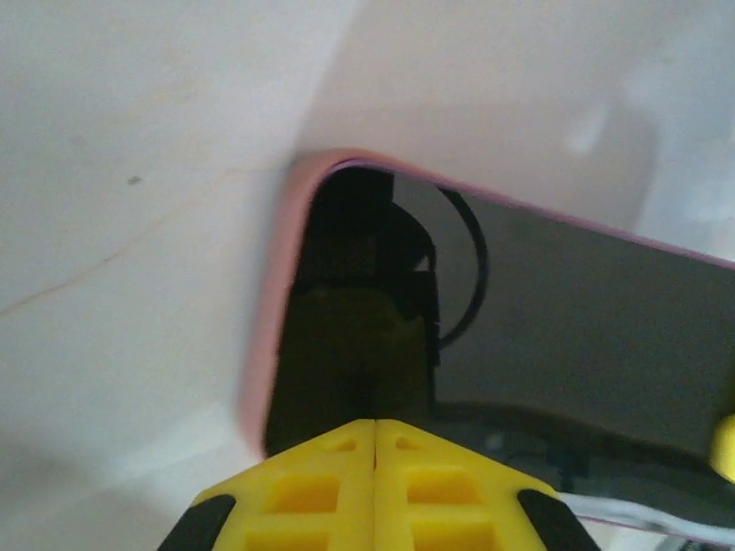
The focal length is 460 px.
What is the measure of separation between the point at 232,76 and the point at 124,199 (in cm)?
3.1

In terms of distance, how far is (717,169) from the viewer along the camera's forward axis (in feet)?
0.780

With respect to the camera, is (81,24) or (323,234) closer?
(81,24)

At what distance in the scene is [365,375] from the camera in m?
0.103

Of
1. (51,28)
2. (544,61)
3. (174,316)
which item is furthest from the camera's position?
(544,61)

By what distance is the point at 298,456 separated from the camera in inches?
2.94

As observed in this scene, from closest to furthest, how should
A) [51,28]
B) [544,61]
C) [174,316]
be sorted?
[51,28] → [174,316] → [544,61]

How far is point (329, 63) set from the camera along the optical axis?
9.9 cm

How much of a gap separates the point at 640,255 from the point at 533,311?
36 millimetres

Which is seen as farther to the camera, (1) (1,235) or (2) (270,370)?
(2) (270,370)

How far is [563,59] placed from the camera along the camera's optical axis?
14.5 cm

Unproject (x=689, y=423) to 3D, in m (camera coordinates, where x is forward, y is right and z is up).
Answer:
(0.125, 0.090, -0.041)

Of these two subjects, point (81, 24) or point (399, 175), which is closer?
point (81, 24)

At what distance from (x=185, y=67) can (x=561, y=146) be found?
123 mm

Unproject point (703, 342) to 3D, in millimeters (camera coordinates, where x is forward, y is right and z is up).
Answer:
(126, 94, -19)

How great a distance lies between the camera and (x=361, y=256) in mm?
102

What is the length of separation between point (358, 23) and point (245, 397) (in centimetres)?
8.9

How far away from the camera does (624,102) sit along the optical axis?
0.172m

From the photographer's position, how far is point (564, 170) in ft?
0.519

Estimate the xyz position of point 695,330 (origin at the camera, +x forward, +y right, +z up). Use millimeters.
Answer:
(125, 91, -15)

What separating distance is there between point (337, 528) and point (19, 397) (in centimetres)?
6.3

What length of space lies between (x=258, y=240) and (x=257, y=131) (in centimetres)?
2.3

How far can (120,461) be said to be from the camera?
9.2cm
